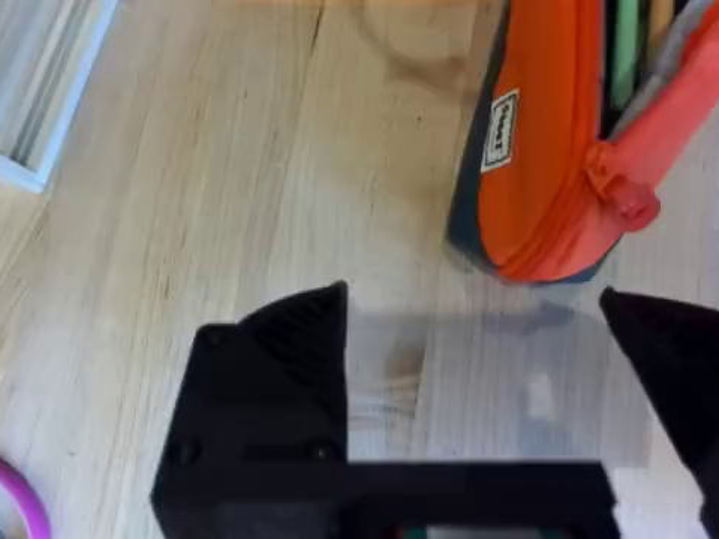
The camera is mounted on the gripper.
Checking: how far is the point at <54, 345> from my camera right now? Measure in mm. Leave out the unit.

307

Checking: how far is the point at <220, 142> from my camera right now? Measure in mm. Leave out the unit.

320

Checking: how far is the point at <45, 485> from my camera right now? Measure in mm. Leave out the unit.

293

